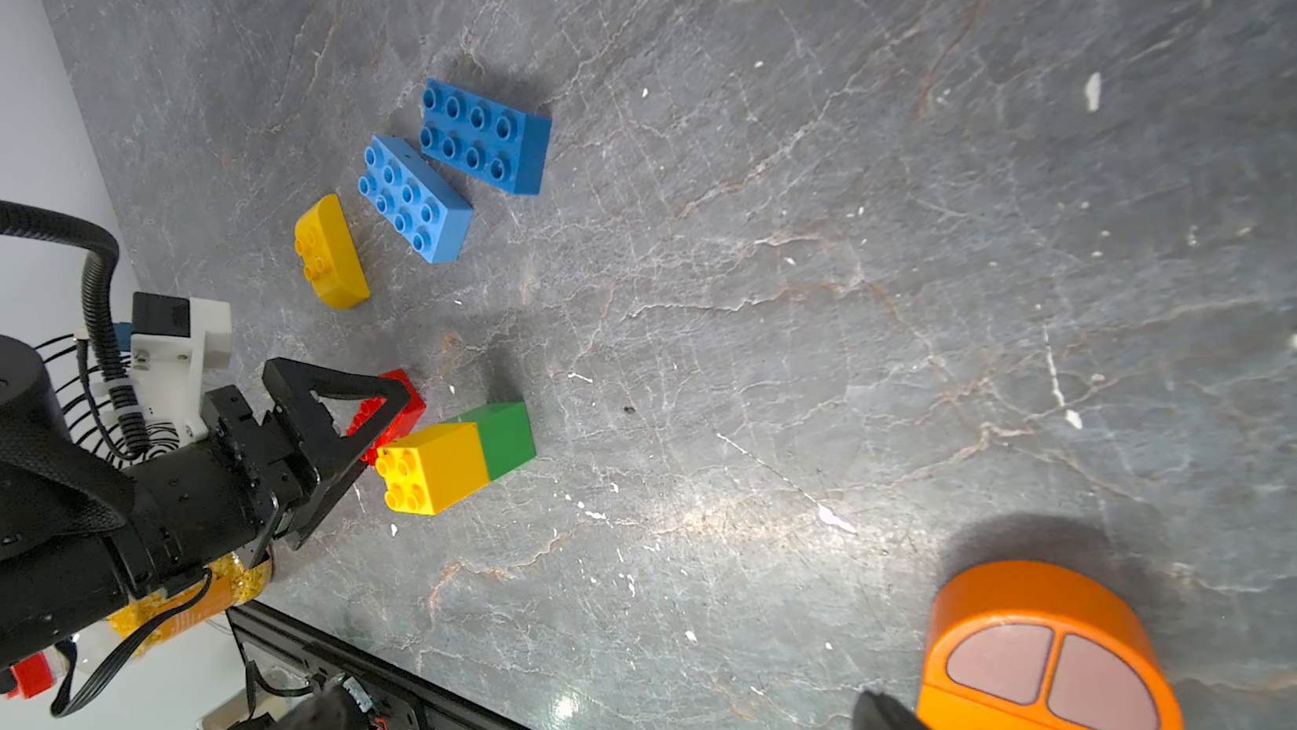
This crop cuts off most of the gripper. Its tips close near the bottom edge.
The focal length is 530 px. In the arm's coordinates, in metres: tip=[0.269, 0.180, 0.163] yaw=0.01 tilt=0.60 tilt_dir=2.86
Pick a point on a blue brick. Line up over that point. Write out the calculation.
Blue brick: at (482, 137)
Spot straight below the gripper: (811, 454)
Gap right in the image ≈ -0.155 m
Gap up in the image ≈ 0.122 m
Image right, in the arm's axes = (cos(yaw), sin(yaw)) = (cos(0.01), sin(0.01)) = (1.000, 0.010)
Image up, in the arm's axes = (-sin(yaw), cos(yaw)) = (-0.010, 1.000)
Move = gap right * image right + gap up * image up = -0.155 * (1.000, 0.010) + 0.122 * (-0.010, 1.000) = (-0.156, 0.120) m
New position = tip + move = (0.269, 0.180) + (-0.156, 0.120) = (0.113, 0.300) m
Distance to move = sqrt((-0.156)^2 + 0.120^2) = 0.197 m
Lined up before the move (within 0.02 m)? 0.197 >= 0.02, so no
